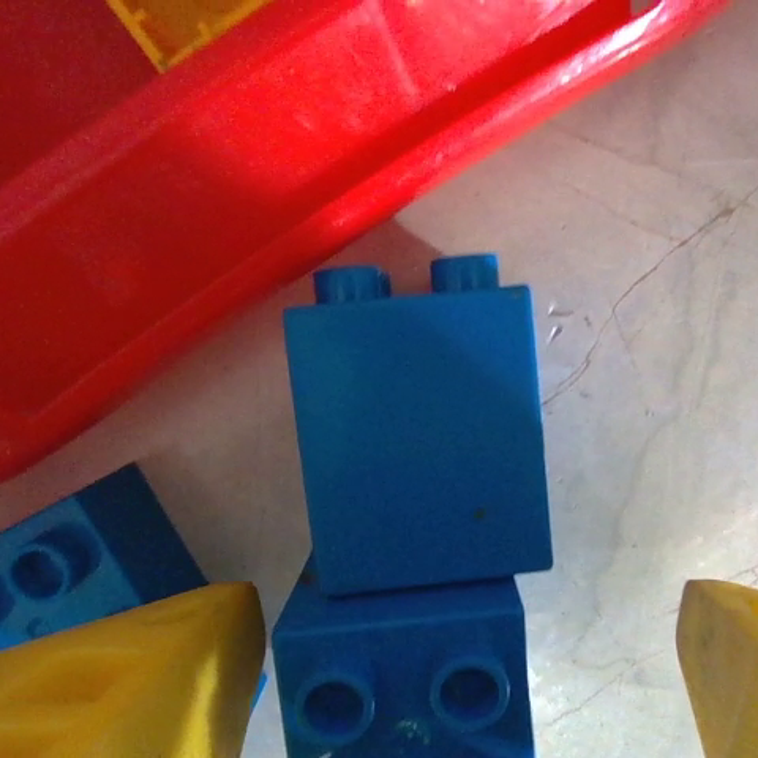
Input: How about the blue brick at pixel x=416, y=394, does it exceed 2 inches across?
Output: No
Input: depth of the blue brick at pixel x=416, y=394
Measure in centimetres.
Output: That's 7.9 centimetres.
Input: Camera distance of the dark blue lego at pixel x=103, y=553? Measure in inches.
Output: It's roughly 3.6 inches from the lens.
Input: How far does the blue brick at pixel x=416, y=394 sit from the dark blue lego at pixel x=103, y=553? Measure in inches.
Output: That's roughly 2.2 inches.
